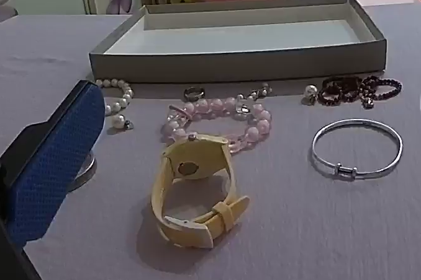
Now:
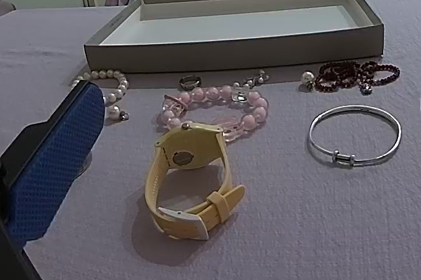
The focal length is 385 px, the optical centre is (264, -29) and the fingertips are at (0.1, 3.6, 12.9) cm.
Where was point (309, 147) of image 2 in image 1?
[312, 160]
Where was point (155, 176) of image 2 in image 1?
[161, 185]
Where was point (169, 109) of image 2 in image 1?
[174, 120]
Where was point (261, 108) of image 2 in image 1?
[264, 121]
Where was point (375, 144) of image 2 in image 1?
[376, 157]
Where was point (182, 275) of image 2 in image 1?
out of view
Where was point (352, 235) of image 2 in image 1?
[353, 247]
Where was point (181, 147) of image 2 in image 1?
[186, 158]
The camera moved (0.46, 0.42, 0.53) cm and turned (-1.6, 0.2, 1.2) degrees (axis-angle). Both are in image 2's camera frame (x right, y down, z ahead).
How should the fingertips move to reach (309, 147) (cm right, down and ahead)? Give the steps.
In image 1: (312, 160)
Lens distortion: too large to triangulate
Depth ~ 25.3 cm
Right of the camera ~ 3.3 cm
Down from the camera ~ 12.7 cm
From the fingertips = (right, down, depth) - fingertips = (3.3, 12.7, 25.3) - (0.1, 3.6, 12.9) = (3.2, 9.1, 12.4) cm
Would closing now pinch that exact spot? no
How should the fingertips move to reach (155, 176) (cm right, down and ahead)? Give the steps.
In image 1: (161, 185)
Lens distortion: too large to triangulate
Depth ~ 20.5 cm
Right of the camera ~ -6.7 cm
Down from the camera ~ 12.6 cm
From the fingertips = (right, down, depth) - fingertips = (-6.7, 12.6, 20.5) - (0.1, 3.6, 12.9) = (-6.8, 9.0, 7.6) cm
Would closing now pinch that exact spot? no
